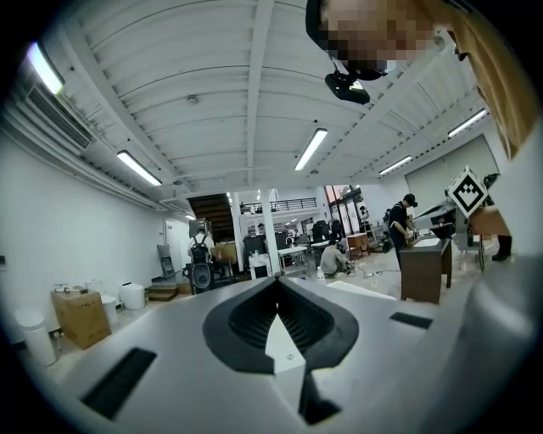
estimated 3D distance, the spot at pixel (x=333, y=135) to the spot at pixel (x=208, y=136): 2.11 m
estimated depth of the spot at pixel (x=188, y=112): 1.15 m
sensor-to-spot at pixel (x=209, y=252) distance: 2.20 m
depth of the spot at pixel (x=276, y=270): 2.96 m
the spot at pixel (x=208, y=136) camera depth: 1.63 m
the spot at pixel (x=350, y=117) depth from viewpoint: 1.56 m
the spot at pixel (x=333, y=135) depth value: 1.96 m
